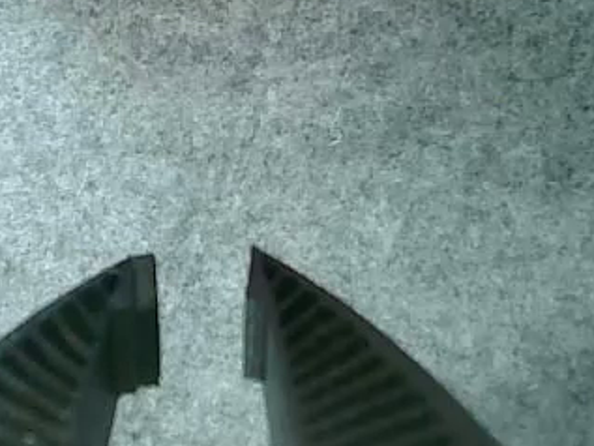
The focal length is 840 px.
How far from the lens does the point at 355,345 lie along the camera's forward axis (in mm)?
115

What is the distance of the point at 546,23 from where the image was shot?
0.220m

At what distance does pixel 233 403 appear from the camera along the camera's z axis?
0.243 m

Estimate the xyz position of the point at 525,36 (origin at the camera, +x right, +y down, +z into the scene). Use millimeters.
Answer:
(58, -48, 221)

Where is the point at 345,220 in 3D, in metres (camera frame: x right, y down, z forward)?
(0.013, -0.001, 0.230)

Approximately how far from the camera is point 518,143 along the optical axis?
0.227 meters

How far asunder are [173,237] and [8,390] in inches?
5.23

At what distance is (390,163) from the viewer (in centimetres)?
22.7

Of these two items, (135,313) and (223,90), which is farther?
(223,90)

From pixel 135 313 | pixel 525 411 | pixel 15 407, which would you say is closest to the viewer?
pixel 15 407

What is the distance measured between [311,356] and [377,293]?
123 mm

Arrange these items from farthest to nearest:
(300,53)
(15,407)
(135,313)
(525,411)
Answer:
(525,411), (300,53), (135,313), (15,407)

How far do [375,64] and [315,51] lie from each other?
0.016 meters

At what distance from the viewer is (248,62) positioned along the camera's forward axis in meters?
0.221

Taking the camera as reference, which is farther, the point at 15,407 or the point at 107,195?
the point at 107,195

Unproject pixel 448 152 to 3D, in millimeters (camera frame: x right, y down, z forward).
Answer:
(40, -19, 227)

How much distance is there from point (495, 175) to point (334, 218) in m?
0.043

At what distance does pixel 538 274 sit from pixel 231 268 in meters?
0.082

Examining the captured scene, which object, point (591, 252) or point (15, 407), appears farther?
point (591, 252)

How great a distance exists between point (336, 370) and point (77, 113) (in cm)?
14.0

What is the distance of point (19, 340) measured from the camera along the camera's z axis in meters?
0.112

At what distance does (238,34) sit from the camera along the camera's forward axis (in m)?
0.220

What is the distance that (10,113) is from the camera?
0.735 ft
